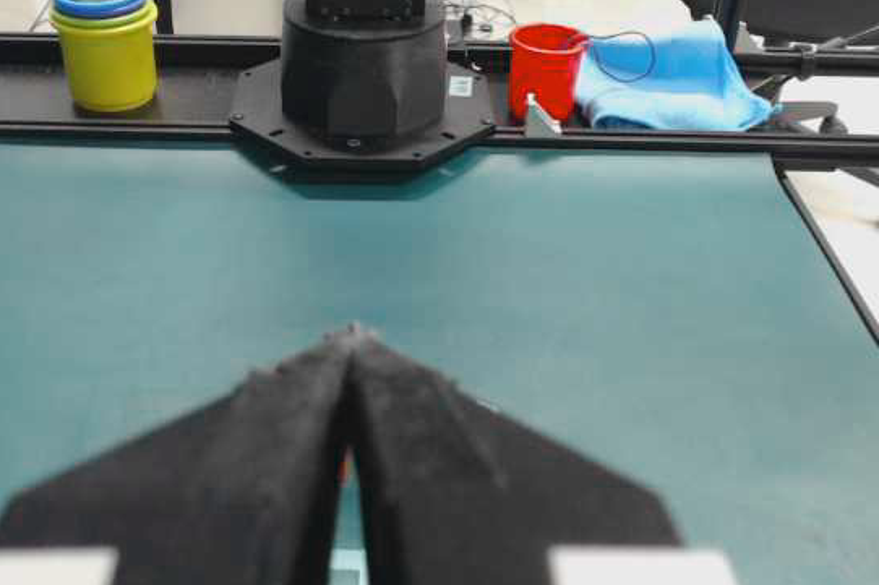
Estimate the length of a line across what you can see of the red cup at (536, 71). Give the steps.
Actual size: about 5.5 cm
Endpoints: (510, 70), (576, 75)
Apparent size = sqrt((576 - 510)^2 + (75 - 70)^2) = 66 px
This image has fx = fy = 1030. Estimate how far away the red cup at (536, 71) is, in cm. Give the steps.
Depth = focal length * actual size / apparent size = 1030 * 5.5 / 66 = 85.8 cm
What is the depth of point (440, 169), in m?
0.82
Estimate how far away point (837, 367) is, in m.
0.60
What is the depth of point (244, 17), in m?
2.41
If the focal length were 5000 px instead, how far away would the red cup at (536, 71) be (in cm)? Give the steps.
Depth = focal length * actual size / apparent size = 5000 * 5.5 / 66 = 416.7 cm
